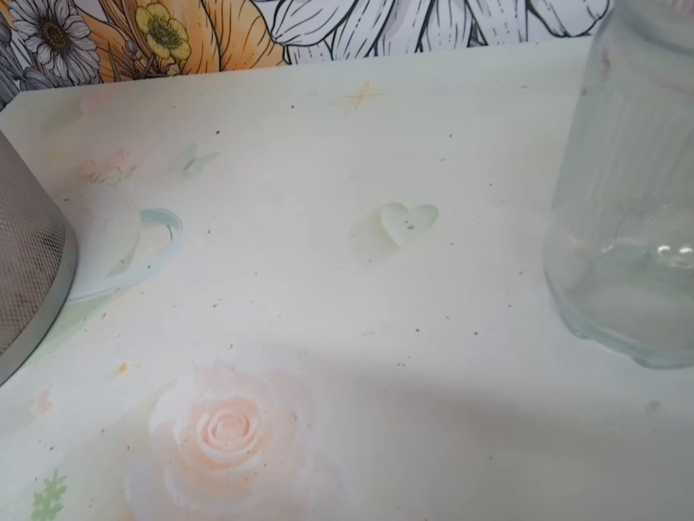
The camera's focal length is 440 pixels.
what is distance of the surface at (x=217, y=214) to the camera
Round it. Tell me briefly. Measured from the camera, the surface at (x=217, y=214) is 32 centimetres away.
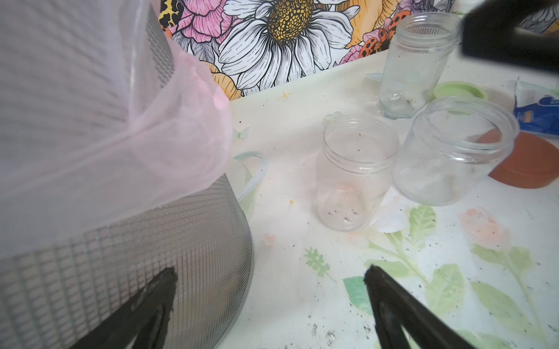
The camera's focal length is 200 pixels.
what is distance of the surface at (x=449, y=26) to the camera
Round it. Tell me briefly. Measured from the camera, the surface at (x=449, y=26) is 27 centimetres away.
